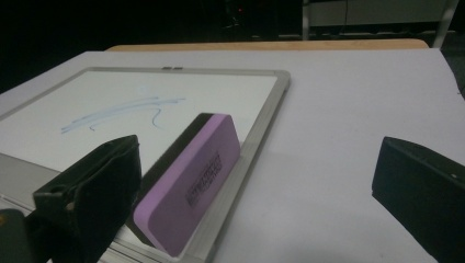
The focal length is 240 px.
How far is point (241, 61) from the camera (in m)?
0.426
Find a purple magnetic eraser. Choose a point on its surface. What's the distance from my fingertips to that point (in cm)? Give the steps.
Where the fingertips would meet: at (251, 145), depth ≈ 11.2 cm
Purple magnetic eraser: at (173, 205), depth ≈ 15.6 cm
Ahead = object depth − fingertip depth = 15.6 − 11.2 = 4.4 cm
Right of the fingertips ≈ -4.7 cm
Down from the fingertips ≈ 4.2 cm
Straight-line distance = √(ahead² + right² + down²) = √(4.4² + (-4.7)² + 4.2²) = 7.7 cm
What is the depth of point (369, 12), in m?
1.445
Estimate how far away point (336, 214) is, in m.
0.179
